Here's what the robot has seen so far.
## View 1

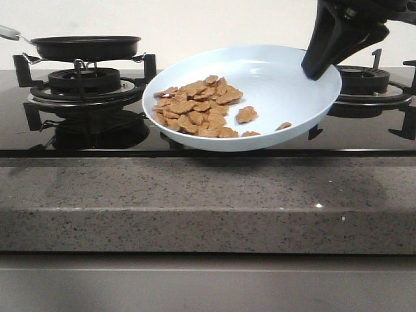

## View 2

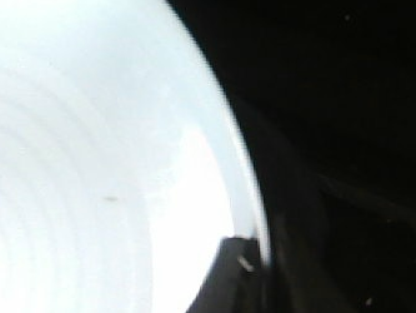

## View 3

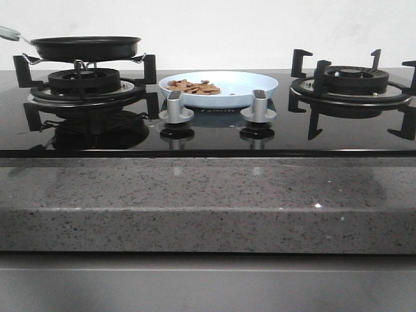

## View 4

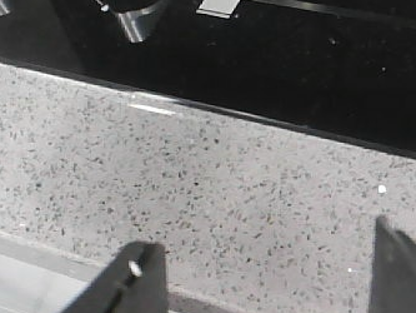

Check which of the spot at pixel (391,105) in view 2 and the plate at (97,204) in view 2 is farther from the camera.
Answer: The spot at pixel (391,105) in view 2.
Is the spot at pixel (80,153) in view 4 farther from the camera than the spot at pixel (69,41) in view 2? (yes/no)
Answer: Yes.
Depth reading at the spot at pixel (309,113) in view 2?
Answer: Roughly 19.9 cm.
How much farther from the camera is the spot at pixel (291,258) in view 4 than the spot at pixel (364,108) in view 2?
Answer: 6.6 cm.
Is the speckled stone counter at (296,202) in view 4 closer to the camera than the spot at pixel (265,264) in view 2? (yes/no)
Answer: No.
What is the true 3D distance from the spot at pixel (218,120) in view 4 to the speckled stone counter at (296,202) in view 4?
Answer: Roughly 5.7 cm.
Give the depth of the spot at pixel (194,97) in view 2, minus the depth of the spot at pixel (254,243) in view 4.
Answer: -14.1 cm.
